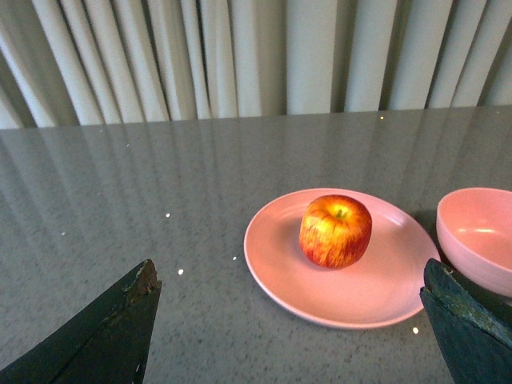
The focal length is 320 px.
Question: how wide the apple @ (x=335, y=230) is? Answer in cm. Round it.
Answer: 7 cm

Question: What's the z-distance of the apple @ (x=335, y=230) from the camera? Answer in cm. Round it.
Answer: 29 cm

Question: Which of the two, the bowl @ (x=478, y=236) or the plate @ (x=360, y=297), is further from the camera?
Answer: the bowl

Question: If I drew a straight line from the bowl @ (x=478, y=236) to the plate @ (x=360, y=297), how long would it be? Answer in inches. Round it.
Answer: 7 in

